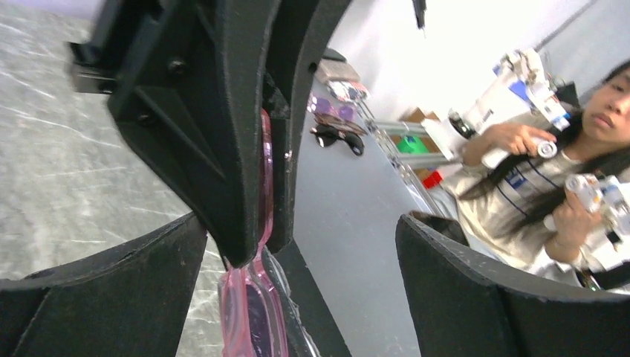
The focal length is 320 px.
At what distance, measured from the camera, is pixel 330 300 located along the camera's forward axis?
1.510 ft

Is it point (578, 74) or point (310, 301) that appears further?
point (578, 74)

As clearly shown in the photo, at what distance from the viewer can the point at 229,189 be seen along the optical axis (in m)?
0.123

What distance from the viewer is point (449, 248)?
0.100 m

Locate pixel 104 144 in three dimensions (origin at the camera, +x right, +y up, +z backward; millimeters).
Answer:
(-274, 47, -415)

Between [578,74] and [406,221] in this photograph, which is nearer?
[406,221]

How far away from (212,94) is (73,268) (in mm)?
69

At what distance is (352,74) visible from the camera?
0.926 m

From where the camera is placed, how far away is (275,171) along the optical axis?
13.5cm

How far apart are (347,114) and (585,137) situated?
57.3 centimetres

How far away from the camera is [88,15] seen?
540mm

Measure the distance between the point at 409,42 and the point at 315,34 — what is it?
1386 millimetres

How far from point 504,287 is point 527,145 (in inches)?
33.90

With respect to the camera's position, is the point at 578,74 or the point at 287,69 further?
the point at 578,74

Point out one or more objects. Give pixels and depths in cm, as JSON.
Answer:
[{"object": "person", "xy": [564, 148], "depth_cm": 81.4}]

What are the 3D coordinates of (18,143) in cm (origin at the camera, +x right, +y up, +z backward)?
(-33.6, 4.2, -36.0)

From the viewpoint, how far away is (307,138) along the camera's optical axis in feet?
2.202

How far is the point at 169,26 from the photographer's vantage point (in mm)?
104
